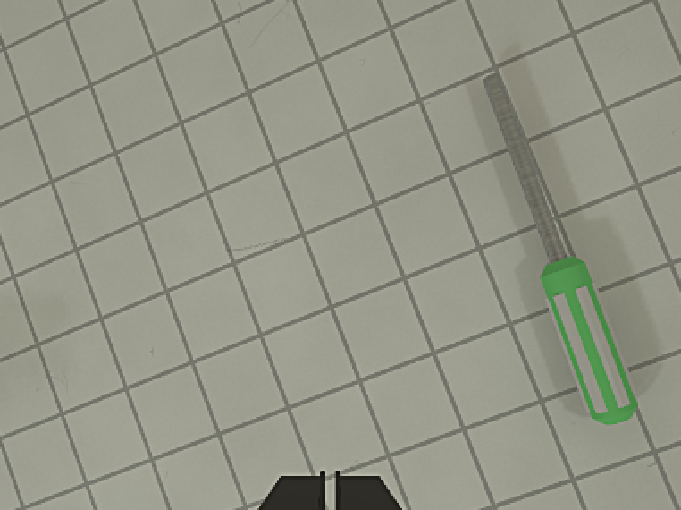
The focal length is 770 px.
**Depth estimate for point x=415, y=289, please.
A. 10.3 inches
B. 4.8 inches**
A

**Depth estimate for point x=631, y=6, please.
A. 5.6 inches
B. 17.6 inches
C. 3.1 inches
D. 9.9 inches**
D

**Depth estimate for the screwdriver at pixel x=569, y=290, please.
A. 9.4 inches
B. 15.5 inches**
A

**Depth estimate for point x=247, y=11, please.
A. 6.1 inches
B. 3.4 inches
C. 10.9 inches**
C

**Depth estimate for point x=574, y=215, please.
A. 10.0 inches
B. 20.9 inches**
A

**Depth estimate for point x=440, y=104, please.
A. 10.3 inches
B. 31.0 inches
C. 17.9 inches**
A

